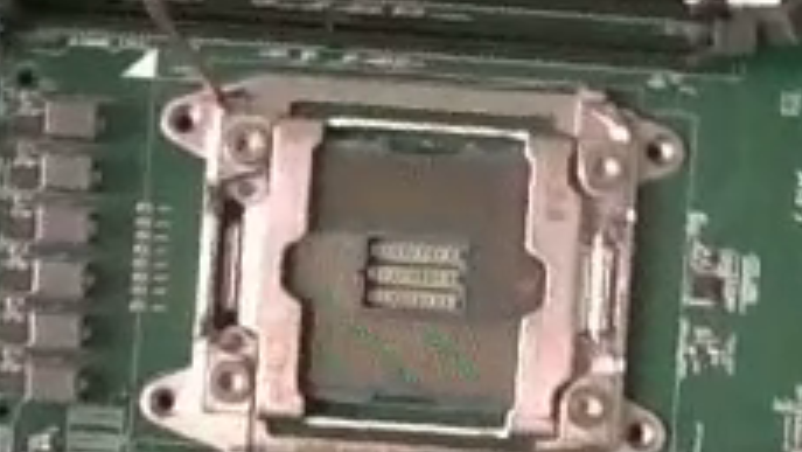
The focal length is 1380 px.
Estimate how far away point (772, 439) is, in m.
0.27
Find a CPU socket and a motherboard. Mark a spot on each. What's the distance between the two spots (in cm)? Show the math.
CPU socket: pixel (415, 240), depth ≈ 27.2 cm
Motherboard: pixel (320, 289), depth ≈ 27.2 cm
Gap in the image plane ≈ 2.1 cm
Depth gap = 27.2 − 27.2 = 0.0 cm
Distance = √(gap in the image plane² + depth gap²) = √(2.1² + 0.0²) = 2.1 cm
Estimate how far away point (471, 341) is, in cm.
27.1
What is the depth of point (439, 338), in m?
0.27
